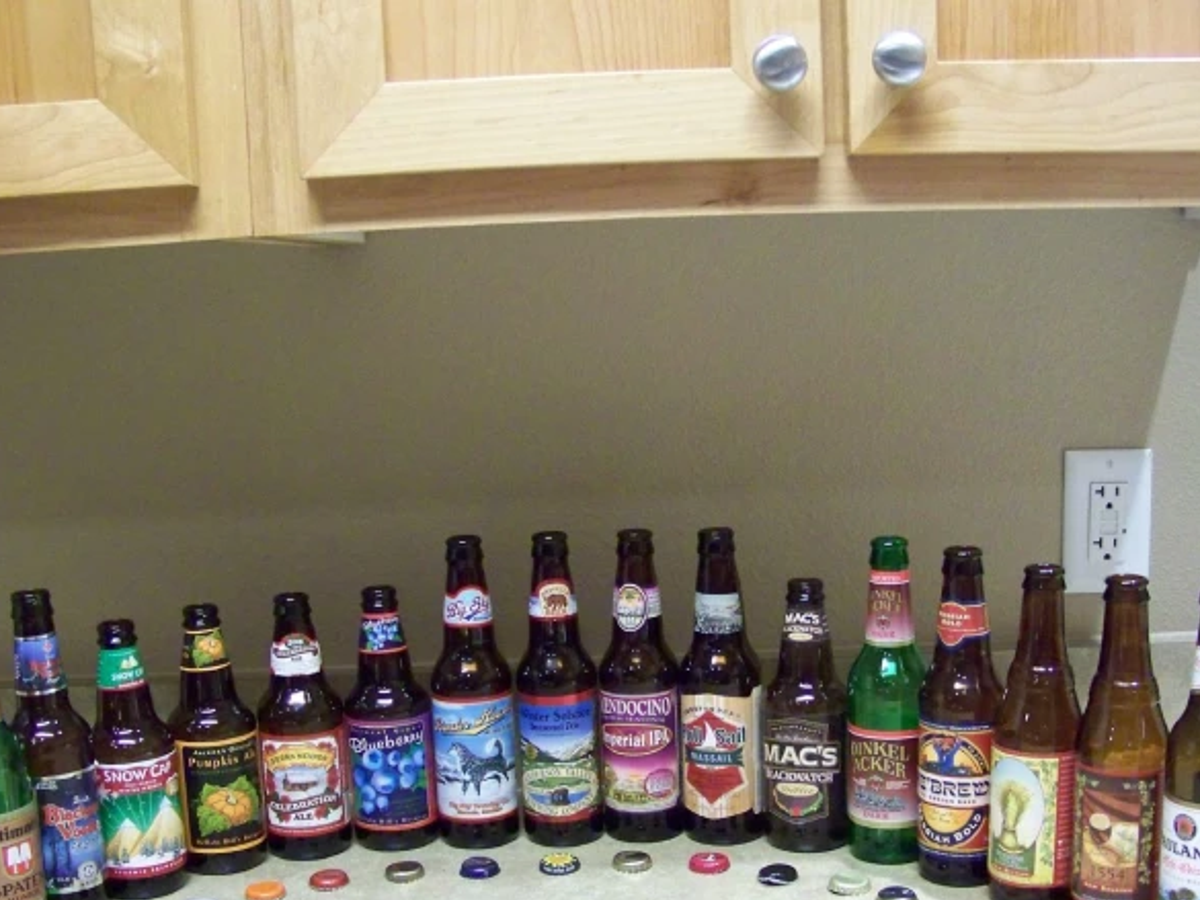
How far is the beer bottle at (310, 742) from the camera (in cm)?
118.8
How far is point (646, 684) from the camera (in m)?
1.185
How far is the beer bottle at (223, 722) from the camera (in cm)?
117.3
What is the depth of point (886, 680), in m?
1.139
